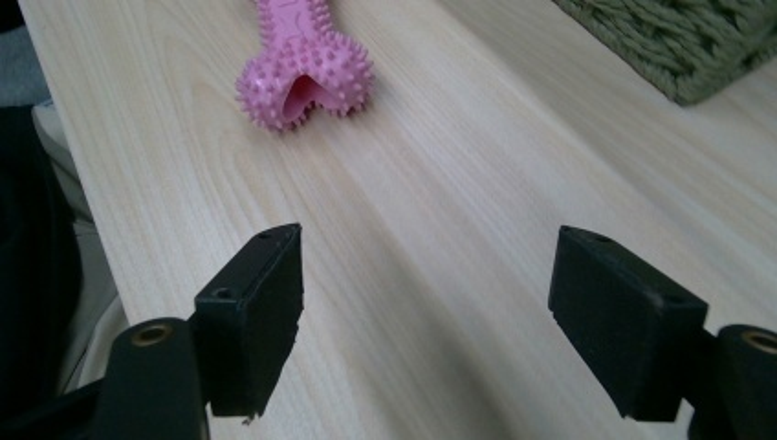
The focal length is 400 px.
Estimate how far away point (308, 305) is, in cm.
15.2
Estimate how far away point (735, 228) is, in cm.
14.3
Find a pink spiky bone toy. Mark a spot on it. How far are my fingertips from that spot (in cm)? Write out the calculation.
Where the fingertips would meet: pixel (419, 243), depth ≈ 11.2 cm
Pink spiky bone toy: pixel (308, 70), depth ≈ 15.9 cm
Forward = object depth - fingertip depth = 15.9 - 11.2 = 4.7 cm
Right of the fingertips ≈ -4.0 cm
Down from the fingertips ≈ -6.6 cm
Total distance = √(forward² + right² + down²) = √(4.7² + (-4.0)² + (-6.6)²) = 9.0 cm
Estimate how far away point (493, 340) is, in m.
0.139
